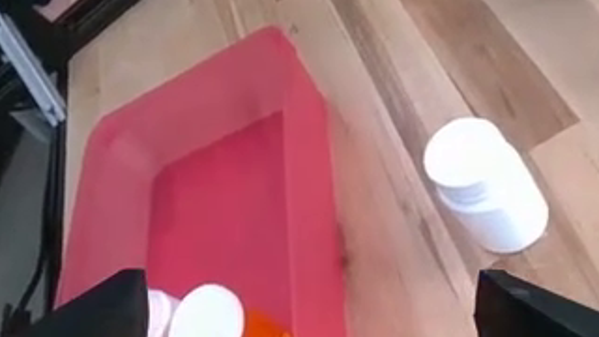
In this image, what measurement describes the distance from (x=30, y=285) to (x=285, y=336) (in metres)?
0.273

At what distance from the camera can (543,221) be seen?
1.010ft

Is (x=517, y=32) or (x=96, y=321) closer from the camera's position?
(x=96, y=321)

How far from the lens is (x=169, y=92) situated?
0.449 meters

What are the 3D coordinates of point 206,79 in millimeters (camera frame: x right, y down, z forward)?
(-68, -64, 440)

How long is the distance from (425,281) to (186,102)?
0.745 feet

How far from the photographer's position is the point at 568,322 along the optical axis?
0.084 m

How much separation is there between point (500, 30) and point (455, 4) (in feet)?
0.151

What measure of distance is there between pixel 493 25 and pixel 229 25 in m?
0.261

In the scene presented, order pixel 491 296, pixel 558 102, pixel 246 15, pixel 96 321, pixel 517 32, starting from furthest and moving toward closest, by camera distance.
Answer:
1. pixel 246 15
2. pixel 517 32
3. pixel 558 102
4. pixel 491 296
5. pixel 96 321

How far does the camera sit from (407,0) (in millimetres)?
451

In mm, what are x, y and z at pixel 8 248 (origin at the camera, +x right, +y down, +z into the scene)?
(-1170, 319, 2361)

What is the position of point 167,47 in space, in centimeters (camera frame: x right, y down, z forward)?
(-13.5, -12.3, 61.8)

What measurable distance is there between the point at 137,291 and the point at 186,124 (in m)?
0.389

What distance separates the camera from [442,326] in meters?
0.313

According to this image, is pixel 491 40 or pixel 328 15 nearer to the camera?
pixel 491 40

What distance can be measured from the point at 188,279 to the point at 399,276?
0.539 ft

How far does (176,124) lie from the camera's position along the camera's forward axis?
0.476m

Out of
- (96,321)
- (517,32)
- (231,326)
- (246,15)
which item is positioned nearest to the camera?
(96,321)

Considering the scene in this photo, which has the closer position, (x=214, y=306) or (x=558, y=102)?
(x=214, y=306)

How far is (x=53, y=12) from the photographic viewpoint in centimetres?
80.7

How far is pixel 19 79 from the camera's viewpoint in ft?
2.450

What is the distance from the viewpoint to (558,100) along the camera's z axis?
1.124 feet
